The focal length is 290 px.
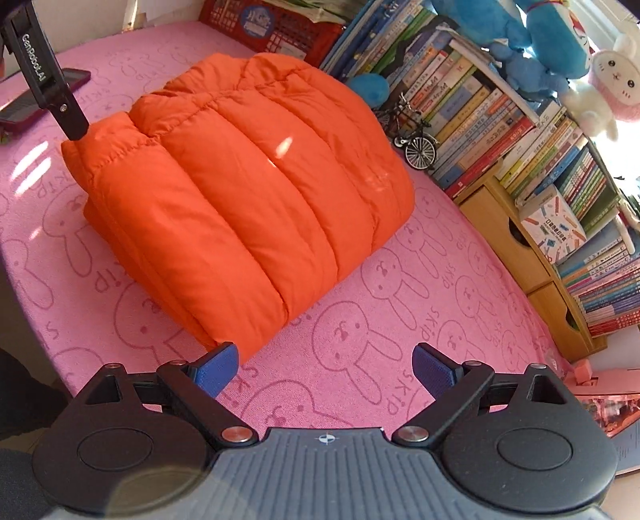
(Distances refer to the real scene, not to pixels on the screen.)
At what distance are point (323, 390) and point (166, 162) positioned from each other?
21.7cm

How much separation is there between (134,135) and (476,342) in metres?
0.451

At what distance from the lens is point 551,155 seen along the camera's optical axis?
39.7 centimetres

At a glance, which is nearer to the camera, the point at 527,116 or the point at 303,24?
the point at 527,116

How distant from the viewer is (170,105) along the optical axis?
18.1cm

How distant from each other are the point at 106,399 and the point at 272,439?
0.176ft

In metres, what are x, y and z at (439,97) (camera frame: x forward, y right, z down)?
(0.430, 0.198, -0.312)

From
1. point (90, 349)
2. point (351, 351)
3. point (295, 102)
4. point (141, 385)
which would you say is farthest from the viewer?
point (351, 351)

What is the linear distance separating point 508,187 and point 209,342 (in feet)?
1.883

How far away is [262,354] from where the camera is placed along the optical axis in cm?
23.5

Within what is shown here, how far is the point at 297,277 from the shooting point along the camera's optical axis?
0.189m

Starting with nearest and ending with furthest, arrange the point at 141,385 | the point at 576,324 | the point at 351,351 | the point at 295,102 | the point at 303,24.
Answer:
the point at 141,385
the point at 295,102
the point at 351,351
the point at 303,24
the point at 576,324

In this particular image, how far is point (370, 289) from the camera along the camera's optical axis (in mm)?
323

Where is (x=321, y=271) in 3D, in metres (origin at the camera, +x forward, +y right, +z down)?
(0.209, -0.003, -0.003)

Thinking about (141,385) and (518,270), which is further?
(518,270)

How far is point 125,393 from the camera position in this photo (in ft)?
0.205

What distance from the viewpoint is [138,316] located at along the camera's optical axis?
198 millimetres

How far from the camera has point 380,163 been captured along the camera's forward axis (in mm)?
267

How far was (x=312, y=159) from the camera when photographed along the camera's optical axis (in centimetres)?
21.3

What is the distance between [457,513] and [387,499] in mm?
13

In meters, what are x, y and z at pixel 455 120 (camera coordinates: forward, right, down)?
(0.454, 0.235, -0.281)

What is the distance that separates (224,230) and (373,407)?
8.11 inches

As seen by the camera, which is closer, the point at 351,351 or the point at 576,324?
the point at 351,351
